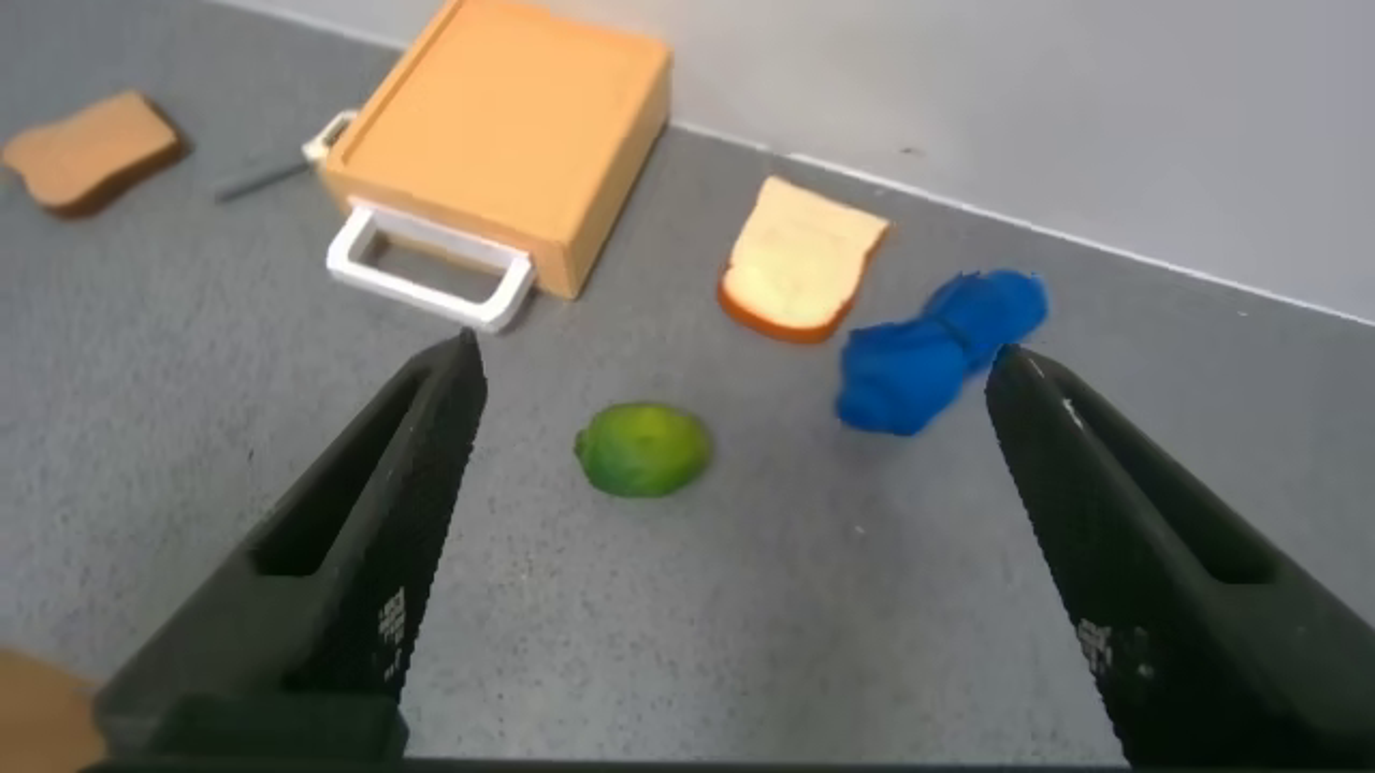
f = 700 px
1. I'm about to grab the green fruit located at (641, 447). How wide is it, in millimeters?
58 millimeters
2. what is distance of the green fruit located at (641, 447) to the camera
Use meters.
0.433 meters
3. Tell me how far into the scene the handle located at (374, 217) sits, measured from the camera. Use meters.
0.524 meters
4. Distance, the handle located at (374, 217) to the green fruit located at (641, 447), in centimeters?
28.0 centimeters
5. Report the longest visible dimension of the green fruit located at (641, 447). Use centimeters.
8.7 centimeters
